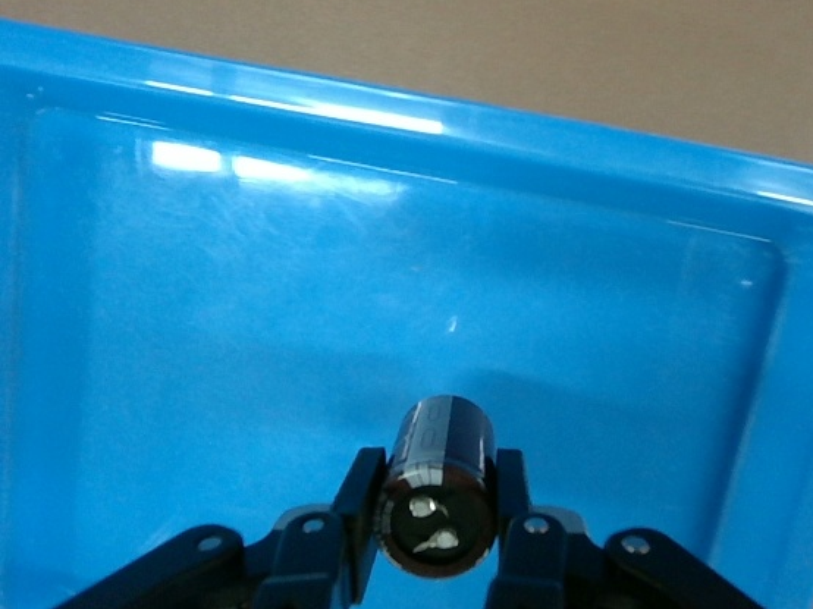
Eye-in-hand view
[request] What size is the capacitor @ (435, 512) along its longest edge in centimeters? No need to be exact.
[reply] 5 cm.
[request] Would a 5 cm slot accommodate the capacitor @ (435, 512) widthwise? True or false?
[reply] True.
[request] Camera-to-capacitor @ (435, 512) range in centimeters? No need to be exact.
[reply] 13 cm.
[request] Tell me the distance from the viewpoint to the blue tray @ (256, 260). In centimeters, please. No need to be exact.
[reply] 21 cm.
